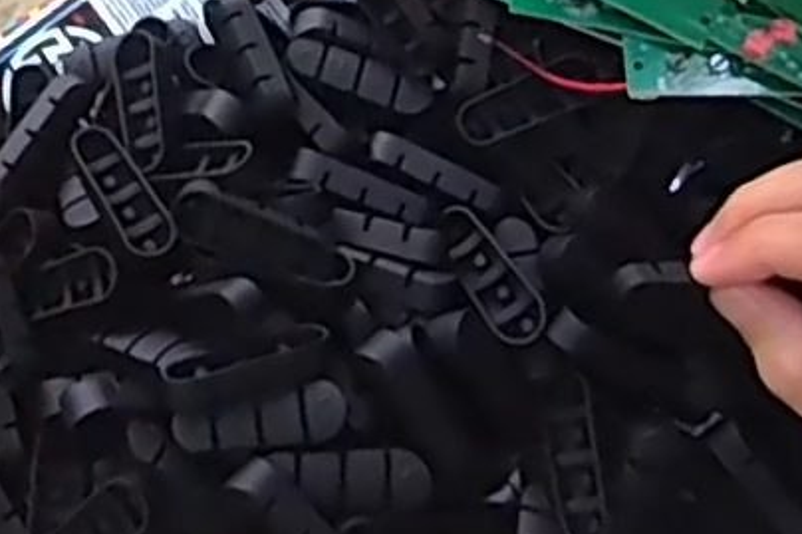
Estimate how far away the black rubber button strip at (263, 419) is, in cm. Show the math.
Endpoints: (180, 444), (348, 405)
Real span ≈ 4.8 cm
Span in the image = √((348 - 180)² + (444 - 405)²) = 172 px
Focal length ≈ 1200 px
Distance = focal length · real span / span in the image = 1200 · 4.8 / 172 = 33.5 cm
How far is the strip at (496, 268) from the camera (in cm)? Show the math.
Endpoints: (443, 212), (541, 338)
Real span ≈ 4.8 cm
Span in the image = √((541 - 443)² + (338 - 212)²) = 160 px
Distance = focal length · real span / span in the image = 1200 · 4.8 / 160 = 36.0 cm
